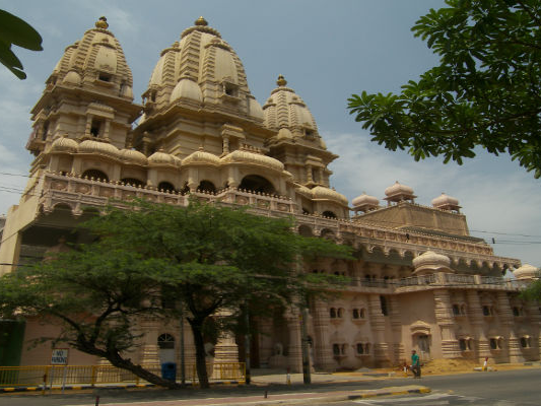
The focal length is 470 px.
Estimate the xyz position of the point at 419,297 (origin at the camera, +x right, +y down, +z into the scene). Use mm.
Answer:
(10720, 6840, 34624)

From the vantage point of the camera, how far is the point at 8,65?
1.60 metres

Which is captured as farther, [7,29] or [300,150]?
[300,150]

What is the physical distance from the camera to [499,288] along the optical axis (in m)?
36.5

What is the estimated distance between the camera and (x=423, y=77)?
22.5 feet

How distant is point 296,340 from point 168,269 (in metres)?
15.2

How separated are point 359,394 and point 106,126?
26847mm

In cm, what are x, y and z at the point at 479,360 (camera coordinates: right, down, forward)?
(1434, 1086, 3325)

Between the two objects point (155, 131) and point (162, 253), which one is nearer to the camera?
point (162, 253)

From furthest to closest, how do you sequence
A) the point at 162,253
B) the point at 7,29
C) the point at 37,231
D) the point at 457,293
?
1. the point at 457,293
2. the point at 37,231
3. the point at 162,253
4. the point at 7,29

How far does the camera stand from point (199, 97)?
37.2 m

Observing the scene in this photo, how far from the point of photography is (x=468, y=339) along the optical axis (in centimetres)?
3334

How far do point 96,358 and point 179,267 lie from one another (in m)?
11.2

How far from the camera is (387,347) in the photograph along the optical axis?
34.2 meters

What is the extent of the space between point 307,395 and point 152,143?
2750 centimetres

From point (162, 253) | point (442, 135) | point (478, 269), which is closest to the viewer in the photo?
point (442, 135)

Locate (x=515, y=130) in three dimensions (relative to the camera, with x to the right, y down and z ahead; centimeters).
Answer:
(346, -103, 687)

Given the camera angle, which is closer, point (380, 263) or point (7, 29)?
point (7, 29)

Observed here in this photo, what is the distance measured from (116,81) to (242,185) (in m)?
12.8

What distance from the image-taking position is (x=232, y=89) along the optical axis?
1584 inches

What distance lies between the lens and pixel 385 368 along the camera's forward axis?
3278cm

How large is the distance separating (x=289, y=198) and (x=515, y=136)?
84.1ft

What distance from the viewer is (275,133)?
41.8 meters
